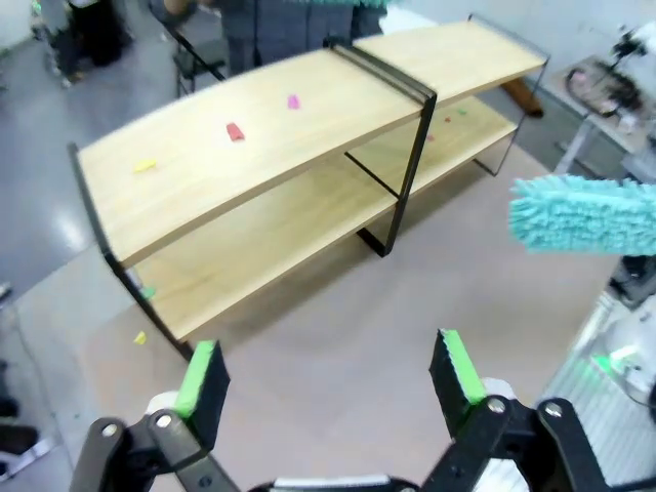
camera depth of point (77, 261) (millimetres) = 1602
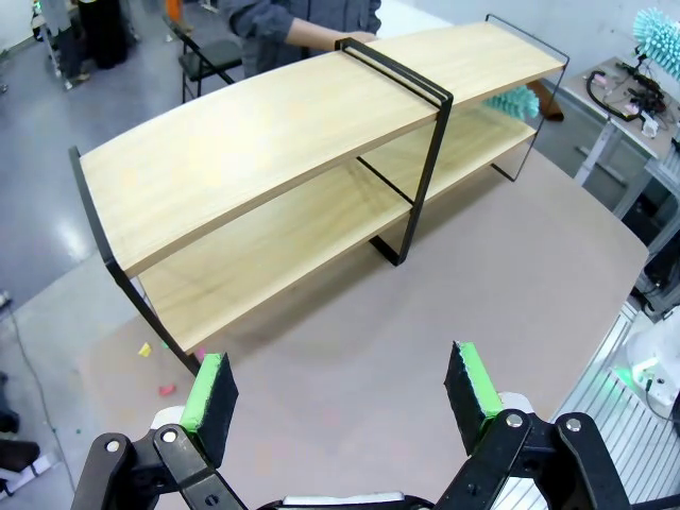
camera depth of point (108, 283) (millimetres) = 1583
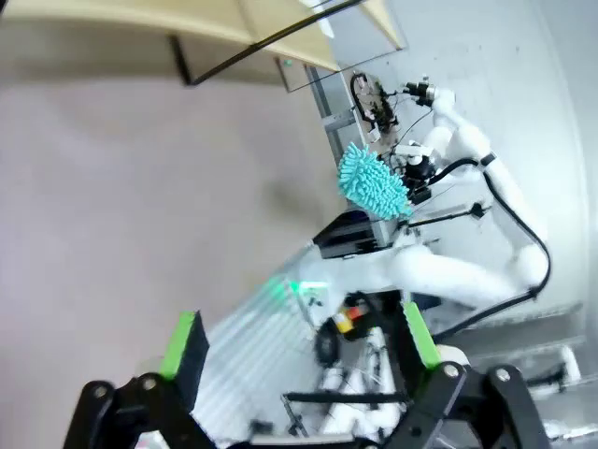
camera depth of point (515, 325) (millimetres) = 3810
